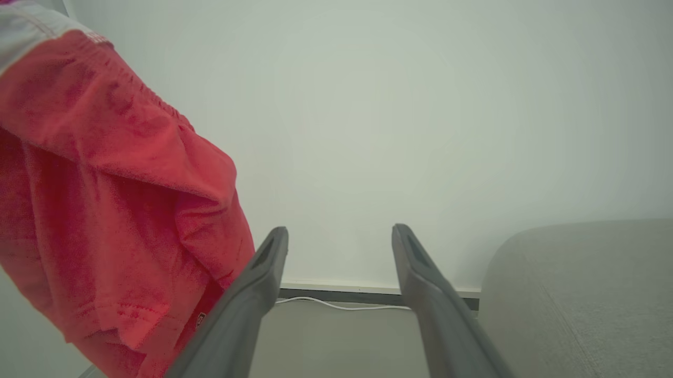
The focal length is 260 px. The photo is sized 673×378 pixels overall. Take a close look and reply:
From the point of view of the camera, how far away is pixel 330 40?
1.719 feet

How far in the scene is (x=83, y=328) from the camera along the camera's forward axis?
5.35 inches

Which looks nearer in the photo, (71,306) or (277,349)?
(71,306)

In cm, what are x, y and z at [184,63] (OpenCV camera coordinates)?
(-36.3, -35.4, 61.9)

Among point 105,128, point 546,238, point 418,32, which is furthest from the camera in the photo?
point 418,32

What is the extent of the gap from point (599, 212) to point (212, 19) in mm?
944

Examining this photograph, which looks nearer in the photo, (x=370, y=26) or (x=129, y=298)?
(x=129, y=298)

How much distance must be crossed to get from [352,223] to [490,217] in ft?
1.10

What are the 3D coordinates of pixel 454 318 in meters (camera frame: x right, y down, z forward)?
(0.031, 0.028, 0.066)

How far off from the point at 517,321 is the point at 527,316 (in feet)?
0.08

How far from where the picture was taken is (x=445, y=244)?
26.23 inches

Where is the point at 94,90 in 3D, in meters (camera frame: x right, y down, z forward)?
(-0.111, -0.056, 0.117)

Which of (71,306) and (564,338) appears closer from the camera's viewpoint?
(71,306)

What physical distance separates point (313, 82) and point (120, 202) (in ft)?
1.71

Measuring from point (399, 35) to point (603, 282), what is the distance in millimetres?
506

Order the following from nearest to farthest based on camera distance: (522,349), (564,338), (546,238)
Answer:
1. (564,338)
2. (522,349)
3. (546,238)

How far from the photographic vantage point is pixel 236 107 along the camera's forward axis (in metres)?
0.64

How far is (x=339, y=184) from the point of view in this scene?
663mm

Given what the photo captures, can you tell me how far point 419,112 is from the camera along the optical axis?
0.54 metres

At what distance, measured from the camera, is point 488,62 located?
47.4cm

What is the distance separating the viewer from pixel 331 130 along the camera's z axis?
608 mm

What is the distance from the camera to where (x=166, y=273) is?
5.86 inches

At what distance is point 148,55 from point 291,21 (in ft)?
1.28
